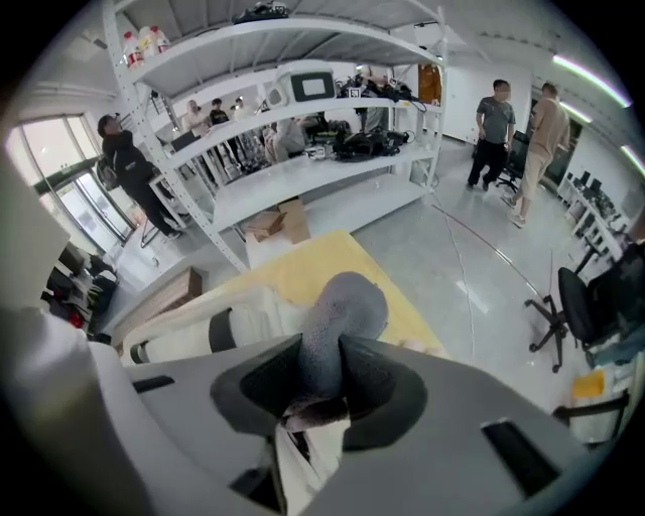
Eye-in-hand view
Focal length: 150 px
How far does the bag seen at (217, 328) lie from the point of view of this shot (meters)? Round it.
0.14 metres
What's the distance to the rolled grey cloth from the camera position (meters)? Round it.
0.11 metres
